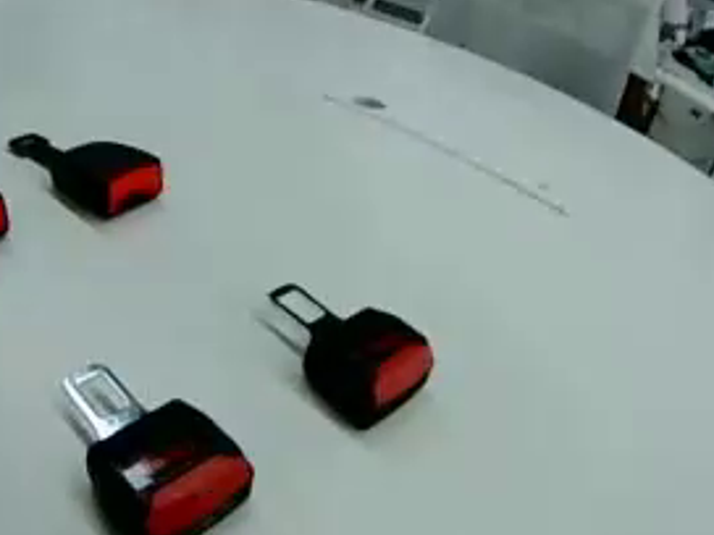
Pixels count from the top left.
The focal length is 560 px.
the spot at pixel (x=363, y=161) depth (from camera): 491 millimeters
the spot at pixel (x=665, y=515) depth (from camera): 235 millimeters
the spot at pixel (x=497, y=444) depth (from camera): 251 millimeters
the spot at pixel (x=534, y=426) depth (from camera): 266 millimeters
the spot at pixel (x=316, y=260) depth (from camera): 344 millimeters
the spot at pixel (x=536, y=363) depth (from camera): 308 millimeters
